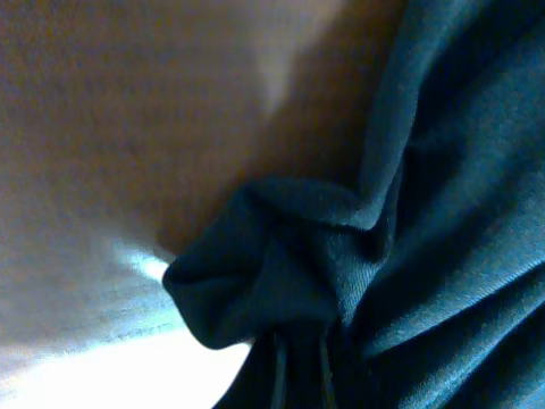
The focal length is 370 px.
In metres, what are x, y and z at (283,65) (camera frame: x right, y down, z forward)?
(0.002, -0.024, 0.064)

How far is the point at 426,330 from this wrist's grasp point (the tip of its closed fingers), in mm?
41

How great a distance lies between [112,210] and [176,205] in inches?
0.42

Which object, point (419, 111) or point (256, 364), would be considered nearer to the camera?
point (256, 364)

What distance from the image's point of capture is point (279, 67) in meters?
0.064

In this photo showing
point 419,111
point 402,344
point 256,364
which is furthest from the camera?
point 402,344

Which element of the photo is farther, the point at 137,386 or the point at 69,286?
the point at 137,386

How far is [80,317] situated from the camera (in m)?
0.075

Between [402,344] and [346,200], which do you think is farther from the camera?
[402,344]

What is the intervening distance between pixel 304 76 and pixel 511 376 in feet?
0.502

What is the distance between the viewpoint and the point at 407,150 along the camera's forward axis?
0.094 meters

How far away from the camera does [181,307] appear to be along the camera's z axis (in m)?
0.080

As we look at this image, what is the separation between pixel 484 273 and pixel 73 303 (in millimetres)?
105

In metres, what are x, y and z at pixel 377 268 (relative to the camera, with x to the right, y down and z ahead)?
(0.027, 0.017, 0.094)

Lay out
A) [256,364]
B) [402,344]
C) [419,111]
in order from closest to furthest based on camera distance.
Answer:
[256,364], [419,111], [402,344]

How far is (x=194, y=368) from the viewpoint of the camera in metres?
0.096

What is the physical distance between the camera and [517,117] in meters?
0.096

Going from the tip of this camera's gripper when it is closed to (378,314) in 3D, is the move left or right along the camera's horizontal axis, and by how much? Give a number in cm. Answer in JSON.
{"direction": "right", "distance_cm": 2.3}

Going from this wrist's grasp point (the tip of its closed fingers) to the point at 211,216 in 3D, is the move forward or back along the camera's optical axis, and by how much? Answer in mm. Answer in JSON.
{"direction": "back", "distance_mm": 19}

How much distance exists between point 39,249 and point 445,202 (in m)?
0.093

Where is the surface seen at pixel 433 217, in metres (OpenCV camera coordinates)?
(0.044, 0.004, 0.098)

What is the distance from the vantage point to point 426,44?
0.075 metres

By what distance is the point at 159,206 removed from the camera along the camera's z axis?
0.226 ft

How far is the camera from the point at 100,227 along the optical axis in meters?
0.067

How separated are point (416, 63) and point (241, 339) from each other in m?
0.071

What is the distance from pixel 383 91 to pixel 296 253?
0.134 ft

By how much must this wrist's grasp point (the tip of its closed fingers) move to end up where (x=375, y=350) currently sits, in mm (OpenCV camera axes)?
(22, 7, 7)
